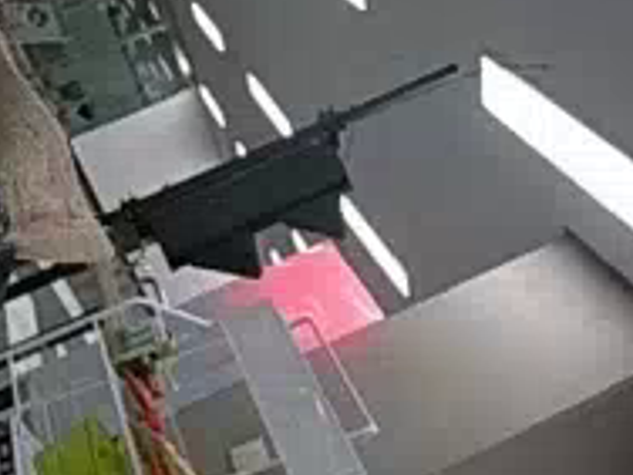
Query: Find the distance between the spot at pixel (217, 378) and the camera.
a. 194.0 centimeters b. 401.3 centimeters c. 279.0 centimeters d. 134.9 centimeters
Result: c
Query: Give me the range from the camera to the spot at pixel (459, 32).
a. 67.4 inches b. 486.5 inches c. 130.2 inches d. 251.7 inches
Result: c
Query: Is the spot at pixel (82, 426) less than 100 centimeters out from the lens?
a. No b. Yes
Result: a
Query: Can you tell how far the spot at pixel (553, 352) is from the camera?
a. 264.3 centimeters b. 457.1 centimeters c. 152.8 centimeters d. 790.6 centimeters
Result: a
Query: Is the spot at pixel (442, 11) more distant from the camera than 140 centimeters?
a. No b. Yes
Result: b
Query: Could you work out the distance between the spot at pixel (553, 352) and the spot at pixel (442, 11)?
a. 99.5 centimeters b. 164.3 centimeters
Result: b
